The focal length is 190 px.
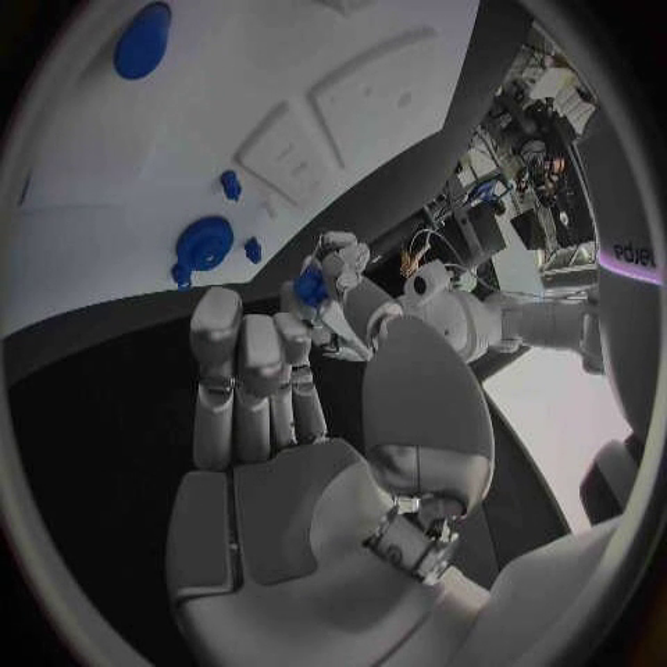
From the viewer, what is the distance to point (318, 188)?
205mm

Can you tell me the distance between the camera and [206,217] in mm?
144

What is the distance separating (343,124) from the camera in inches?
5.03

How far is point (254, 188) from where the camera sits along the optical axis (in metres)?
0.153

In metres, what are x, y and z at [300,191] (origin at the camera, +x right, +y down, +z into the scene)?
(-0.031, -0.131, 0.191)

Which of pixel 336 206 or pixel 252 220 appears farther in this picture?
pixel 336 206

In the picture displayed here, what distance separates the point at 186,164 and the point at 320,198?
0.174 m

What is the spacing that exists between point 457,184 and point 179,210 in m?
1.441

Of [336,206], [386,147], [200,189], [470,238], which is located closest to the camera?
[200,189]

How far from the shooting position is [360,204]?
32.5cm

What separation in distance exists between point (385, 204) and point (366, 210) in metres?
0.062

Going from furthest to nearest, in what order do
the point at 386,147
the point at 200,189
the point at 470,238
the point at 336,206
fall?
the point at 470,238 > the point at 336,206 > the point at 386,147 > the point at 200,189

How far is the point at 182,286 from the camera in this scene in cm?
17.0

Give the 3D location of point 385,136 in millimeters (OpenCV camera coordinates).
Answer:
(67, -182, 166)

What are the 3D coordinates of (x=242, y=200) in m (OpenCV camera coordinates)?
(-0.084, -0.105, 0.157)

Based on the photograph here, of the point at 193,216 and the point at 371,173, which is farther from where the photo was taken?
the point at 371,173

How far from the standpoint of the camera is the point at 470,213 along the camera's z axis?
956 mm

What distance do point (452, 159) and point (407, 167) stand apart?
0.494 feet

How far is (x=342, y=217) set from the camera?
0.336 meters

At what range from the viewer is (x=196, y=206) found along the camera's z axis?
0.411 feet

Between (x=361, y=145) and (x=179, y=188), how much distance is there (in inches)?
7.16

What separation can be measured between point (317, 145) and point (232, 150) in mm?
76

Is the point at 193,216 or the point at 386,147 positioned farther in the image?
the point at 386,147
